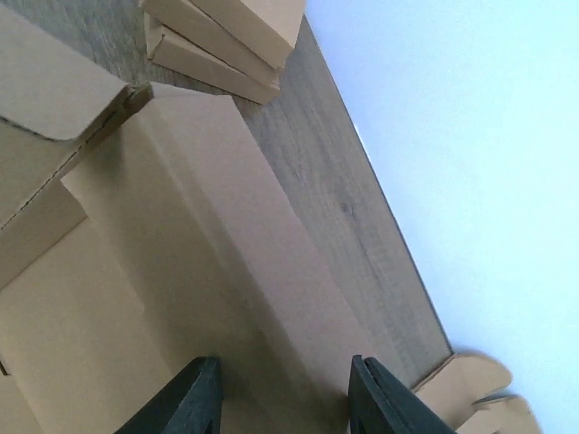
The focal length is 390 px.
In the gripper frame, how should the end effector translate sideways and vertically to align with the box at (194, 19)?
Left by 7.8 cm, up by 10.3 cm.

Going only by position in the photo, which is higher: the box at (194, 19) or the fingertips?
The box at (194, 19).

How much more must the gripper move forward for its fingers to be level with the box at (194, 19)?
31.1 cm.

